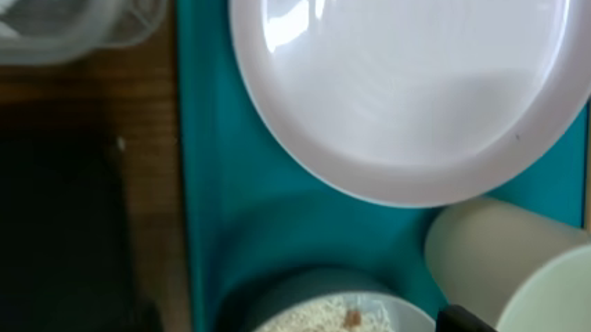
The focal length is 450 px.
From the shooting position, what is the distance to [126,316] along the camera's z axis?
237 millimetres

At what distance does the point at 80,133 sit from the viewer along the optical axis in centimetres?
20.8

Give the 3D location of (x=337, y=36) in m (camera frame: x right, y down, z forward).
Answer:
(0.019, -0.060, 0.209)

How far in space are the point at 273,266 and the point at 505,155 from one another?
13.6 centimetres

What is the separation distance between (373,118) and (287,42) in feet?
0.187

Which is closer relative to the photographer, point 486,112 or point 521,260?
point 521,260

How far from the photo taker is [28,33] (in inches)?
7.46

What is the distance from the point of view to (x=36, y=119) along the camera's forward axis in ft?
0.664

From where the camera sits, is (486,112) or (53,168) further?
(486,112)

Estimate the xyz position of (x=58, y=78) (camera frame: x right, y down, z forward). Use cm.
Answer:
(-10.5, -3.9, 19.9)

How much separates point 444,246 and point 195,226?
0.127 meters

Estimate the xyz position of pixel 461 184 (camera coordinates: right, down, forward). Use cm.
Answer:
(8.6, 1.0, 23.1)

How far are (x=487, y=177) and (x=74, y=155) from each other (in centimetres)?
20.4

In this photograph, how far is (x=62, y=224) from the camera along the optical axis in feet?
0.711

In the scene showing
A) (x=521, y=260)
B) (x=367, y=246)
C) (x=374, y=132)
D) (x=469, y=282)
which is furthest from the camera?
(x=367, y=246)

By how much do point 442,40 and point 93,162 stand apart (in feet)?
0.583

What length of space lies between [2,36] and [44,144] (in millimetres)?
49

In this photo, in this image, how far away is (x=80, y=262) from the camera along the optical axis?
22.3 centimetres

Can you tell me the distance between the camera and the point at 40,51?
0.640 ft

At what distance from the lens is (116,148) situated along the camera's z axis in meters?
0.213

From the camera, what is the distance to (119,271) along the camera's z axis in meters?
0.229

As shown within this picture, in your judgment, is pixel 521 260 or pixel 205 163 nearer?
pixel 521 260

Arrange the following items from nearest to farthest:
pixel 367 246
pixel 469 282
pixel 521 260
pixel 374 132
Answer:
1. pixel 521 260
2. pixel 469 282
3. pixel 374 132
4. pixel 367 246
